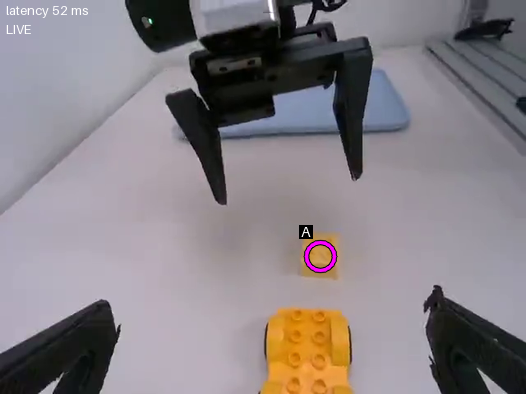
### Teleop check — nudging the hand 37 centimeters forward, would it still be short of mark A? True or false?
False.

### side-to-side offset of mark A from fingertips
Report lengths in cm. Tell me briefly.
Taken left-right from the claw, mark A is located 4.4 centimeters to the right.

